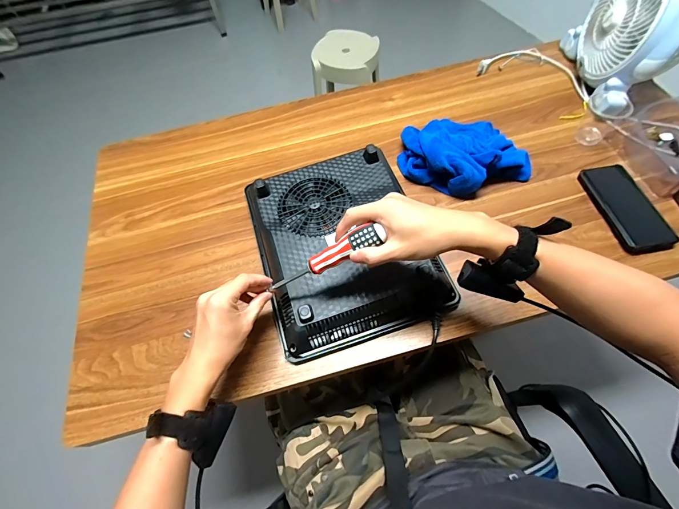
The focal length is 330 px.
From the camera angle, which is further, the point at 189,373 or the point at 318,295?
the point at 318,295

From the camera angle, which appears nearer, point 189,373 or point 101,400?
point 189,373

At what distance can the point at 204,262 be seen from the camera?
579mm

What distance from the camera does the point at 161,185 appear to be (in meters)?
0.674

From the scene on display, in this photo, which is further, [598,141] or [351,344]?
[598,141]

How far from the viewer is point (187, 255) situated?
1.930 ft

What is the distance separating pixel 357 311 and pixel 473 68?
678 millimetres

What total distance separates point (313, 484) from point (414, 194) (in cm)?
52.9

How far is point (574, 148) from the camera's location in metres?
0.656

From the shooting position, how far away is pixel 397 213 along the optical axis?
1.202ft

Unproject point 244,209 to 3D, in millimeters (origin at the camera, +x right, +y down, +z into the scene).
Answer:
(-178, -84, 619)

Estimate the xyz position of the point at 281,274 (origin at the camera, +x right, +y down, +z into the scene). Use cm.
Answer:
(-8.9, 3.1, 50.8)

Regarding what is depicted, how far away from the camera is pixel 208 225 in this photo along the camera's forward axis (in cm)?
61.5

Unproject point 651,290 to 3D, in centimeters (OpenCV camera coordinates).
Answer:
(29.3, 3.4, 31.2)

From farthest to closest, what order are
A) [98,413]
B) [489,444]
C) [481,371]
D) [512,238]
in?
[481,371] > [489,444] > [98,413] > [512,238]

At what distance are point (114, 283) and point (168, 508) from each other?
0.385 metres

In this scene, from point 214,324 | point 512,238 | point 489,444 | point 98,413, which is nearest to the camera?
point 512,238

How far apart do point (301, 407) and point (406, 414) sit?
203 mm

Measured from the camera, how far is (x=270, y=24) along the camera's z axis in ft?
7.528

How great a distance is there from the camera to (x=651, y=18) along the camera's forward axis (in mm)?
581

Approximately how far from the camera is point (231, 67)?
7.896ft

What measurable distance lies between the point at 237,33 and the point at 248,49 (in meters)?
0.131

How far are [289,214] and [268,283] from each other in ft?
0.484
